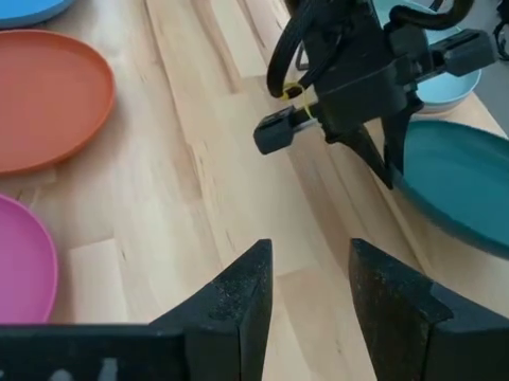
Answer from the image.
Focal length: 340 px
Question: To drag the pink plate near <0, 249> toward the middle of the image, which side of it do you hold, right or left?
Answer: Right

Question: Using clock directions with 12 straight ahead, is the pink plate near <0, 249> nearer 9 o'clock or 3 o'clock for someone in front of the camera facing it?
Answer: 3 o'clock

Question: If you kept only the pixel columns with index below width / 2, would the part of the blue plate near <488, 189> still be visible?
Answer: No

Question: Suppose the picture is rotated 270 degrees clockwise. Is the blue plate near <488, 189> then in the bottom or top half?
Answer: Top

